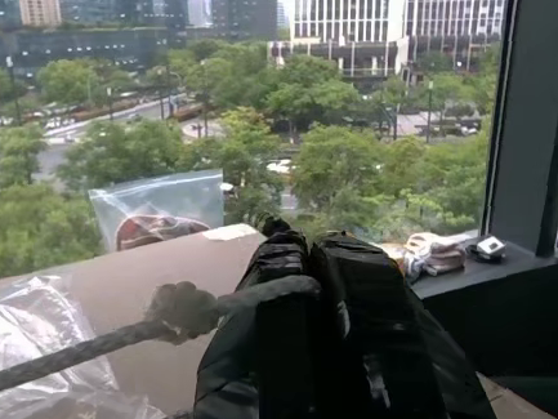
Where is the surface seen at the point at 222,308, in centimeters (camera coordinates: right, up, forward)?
(-0.8, -1.4, 7.2)

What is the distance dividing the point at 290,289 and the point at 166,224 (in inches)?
28.61

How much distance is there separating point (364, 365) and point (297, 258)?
2.6 centimetres

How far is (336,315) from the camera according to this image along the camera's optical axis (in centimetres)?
6.8

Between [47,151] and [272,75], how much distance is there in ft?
1.480

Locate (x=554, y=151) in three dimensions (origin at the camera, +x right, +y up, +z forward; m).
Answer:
(0.668, 0.141, 1.271)

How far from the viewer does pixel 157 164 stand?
963 millimetres

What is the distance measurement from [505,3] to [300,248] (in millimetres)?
1396

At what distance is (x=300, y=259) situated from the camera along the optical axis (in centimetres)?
8.4

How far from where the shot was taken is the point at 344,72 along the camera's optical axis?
3.602 ft

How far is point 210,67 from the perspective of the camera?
38.01 inches

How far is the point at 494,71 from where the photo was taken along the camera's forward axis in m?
1.308

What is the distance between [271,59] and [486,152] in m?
0.676

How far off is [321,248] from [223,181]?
93.0 centimetres

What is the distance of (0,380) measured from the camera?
7.5 centimetres

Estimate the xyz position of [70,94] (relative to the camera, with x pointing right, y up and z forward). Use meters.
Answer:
(-0.365, 0.201, 0.878)

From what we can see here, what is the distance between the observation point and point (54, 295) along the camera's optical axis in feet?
1.155

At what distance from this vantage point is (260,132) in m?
1.038
